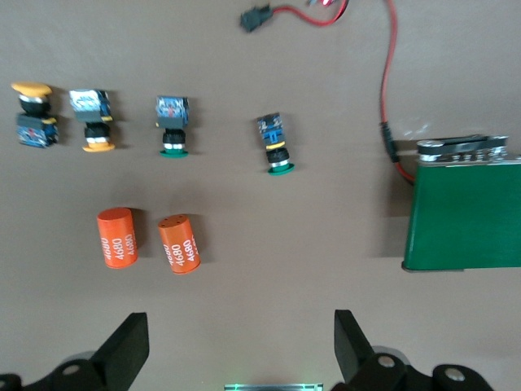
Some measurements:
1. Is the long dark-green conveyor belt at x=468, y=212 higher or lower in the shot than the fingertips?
higher
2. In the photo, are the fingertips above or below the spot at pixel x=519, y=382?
above
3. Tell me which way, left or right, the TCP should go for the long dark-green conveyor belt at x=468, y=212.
right
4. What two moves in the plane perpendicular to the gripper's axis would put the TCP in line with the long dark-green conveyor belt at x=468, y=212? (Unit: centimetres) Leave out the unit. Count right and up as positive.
(27.3, 2.4)
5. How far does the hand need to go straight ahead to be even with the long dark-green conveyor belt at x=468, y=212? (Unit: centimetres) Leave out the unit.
24.1
